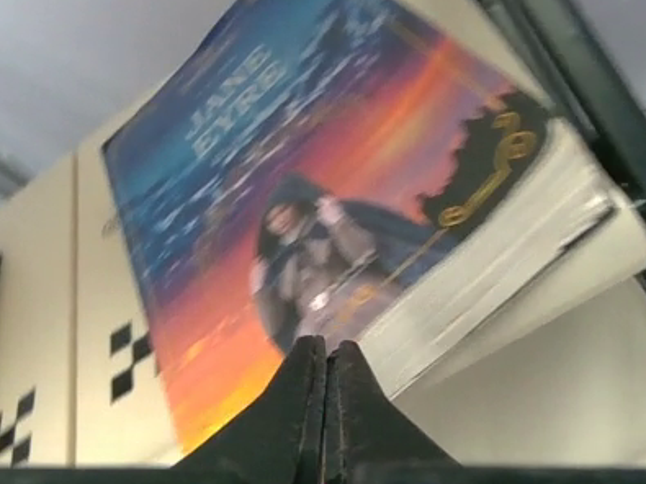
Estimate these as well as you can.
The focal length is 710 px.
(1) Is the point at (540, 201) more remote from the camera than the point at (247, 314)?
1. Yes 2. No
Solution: 2. No
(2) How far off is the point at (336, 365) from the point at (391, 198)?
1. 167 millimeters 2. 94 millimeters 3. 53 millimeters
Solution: 2. 94 millimeters
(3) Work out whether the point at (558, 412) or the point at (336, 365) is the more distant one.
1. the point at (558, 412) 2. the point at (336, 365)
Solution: 1. the point at (558, 412)
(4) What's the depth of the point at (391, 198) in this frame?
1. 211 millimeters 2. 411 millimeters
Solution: 1. 211 millimeters
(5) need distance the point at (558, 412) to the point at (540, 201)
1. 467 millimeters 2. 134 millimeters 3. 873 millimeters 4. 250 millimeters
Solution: 4. 250 millimeters
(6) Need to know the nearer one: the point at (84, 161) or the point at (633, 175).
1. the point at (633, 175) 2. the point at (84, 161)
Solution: 1. the point at (633, 175)
